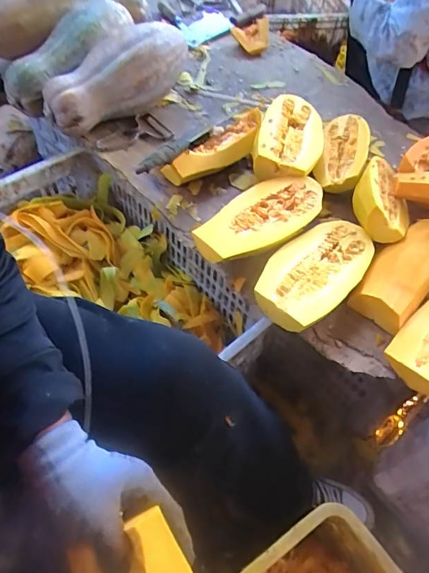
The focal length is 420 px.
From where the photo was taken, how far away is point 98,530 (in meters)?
0.33

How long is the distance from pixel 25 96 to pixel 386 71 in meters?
0.84

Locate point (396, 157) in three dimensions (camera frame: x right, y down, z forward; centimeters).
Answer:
(40.2, -28.5, 93.3)

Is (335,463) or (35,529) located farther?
(335,463)

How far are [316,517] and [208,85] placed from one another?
85.6 centimetres

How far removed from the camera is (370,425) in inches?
30.45

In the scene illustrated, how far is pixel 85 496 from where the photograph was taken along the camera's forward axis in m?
0.34

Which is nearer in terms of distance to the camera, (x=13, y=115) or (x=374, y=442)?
(x=374, y=442)

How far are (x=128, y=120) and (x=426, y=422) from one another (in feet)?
2.46

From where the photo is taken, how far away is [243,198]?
2.250 feet

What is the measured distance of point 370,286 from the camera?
59.8cm

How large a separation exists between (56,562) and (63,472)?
44.2cm

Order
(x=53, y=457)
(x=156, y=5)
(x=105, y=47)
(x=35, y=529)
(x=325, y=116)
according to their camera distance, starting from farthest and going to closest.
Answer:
(x=156, y=5), (x=325, y=116), (x=105, y=47), (x=35, y=529), (x=53, y=457)

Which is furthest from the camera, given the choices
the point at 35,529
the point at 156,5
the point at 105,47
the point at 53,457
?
the point at 156,5

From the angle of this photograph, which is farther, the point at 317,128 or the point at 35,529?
the point at 317,128

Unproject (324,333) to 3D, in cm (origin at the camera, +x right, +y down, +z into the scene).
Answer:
(15.5, 6.7, 59.3)

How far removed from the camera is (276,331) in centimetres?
81.2

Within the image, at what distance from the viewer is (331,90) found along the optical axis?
97.1cm

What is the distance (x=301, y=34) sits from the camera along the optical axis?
110.9 centimetres

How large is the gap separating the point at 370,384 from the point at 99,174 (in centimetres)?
62.8

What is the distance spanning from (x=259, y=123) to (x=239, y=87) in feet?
0.70

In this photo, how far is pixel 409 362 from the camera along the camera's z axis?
0.53 m

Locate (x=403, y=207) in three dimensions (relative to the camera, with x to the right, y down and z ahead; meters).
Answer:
(0.328, -0.137, 0.732)
